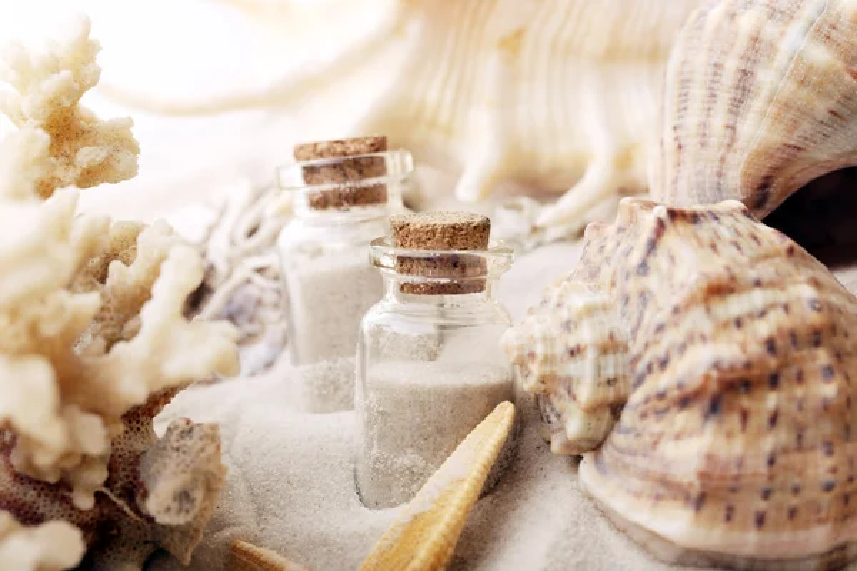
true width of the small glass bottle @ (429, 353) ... 2 cm.
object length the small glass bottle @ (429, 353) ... 4 cm.
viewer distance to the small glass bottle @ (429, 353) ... 15 cm.
